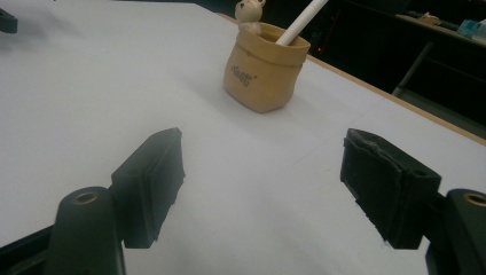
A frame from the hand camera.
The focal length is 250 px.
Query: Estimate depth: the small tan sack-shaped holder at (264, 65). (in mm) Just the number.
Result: 246
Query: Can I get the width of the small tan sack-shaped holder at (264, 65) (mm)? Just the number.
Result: 76
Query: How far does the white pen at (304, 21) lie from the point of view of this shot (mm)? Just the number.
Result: 249
